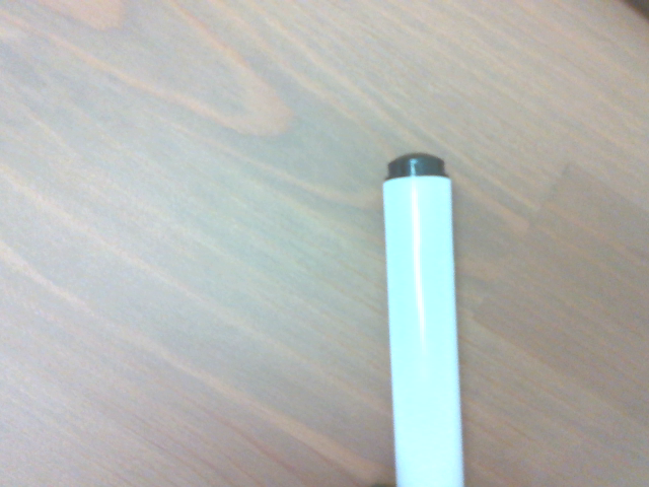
Quick one: depth of the marker near column 423, row 325? Not visible? Then just say 'can't see it'.
About 13.0 centimeters.
Can you tell if point column 500, row 143 is more than 9 centimeters away from the camera? (Y/N)
Y.
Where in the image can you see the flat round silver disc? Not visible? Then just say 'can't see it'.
can't see it
